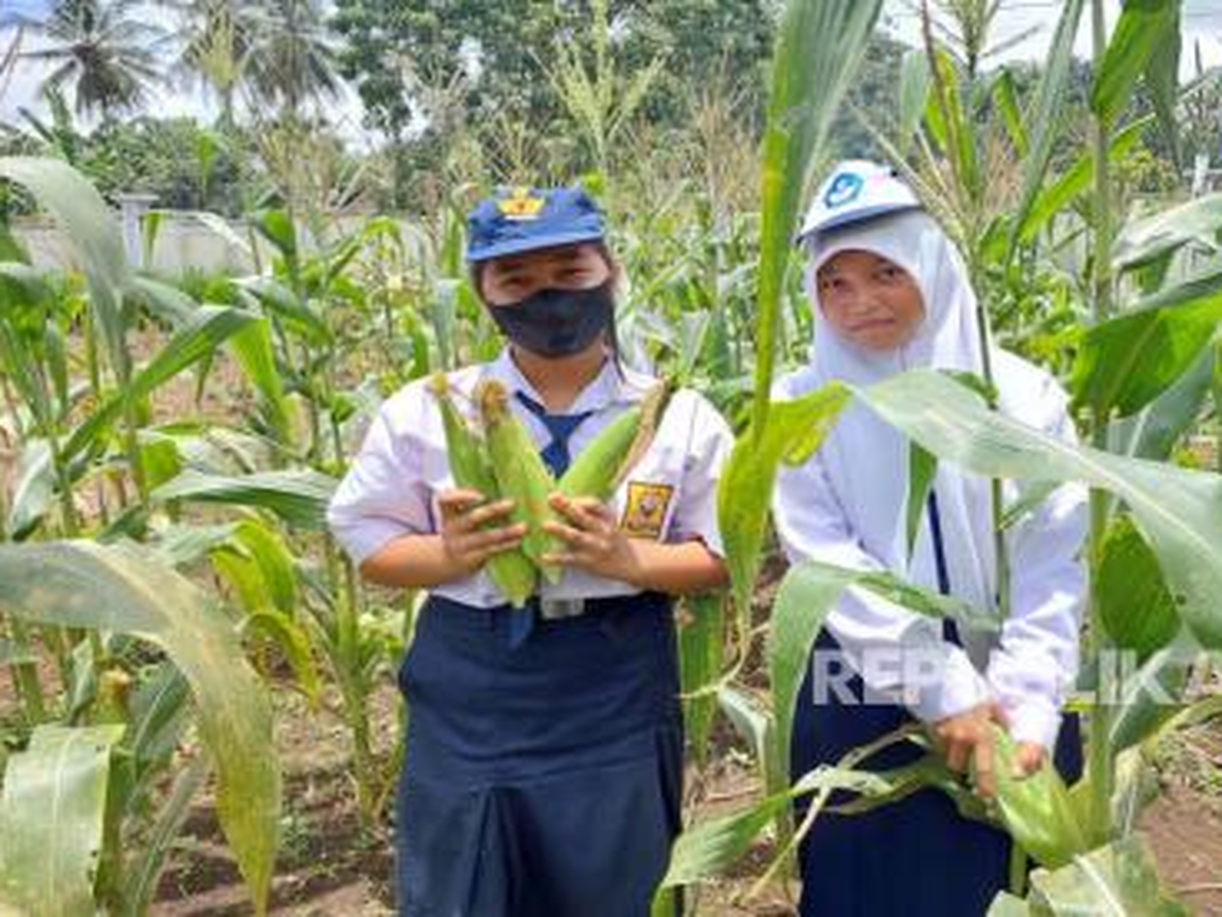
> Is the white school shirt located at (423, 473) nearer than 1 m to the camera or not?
no
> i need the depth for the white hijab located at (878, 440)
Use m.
~2.16 m
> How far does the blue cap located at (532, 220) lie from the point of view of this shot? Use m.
~2.18 m
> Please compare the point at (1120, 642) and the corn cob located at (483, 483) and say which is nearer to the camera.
the point at (1120, 642)
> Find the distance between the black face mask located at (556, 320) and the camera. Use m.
~2.21 m
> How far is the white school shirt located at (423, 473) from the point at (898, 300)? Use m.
~0.63 m
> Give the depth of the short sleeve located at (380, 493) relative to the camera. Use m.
~2.22 m
